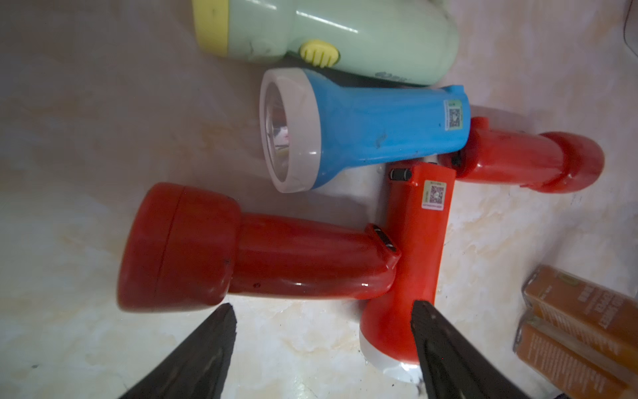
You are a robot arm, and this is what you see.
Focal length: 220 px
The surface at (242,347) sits thirteen centimetres from the camera.
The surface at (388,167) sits fifteen centimetres from the camera.
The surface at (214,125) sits eleven centimetres from the camera.
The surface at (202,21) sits seven centimetres from the camera.
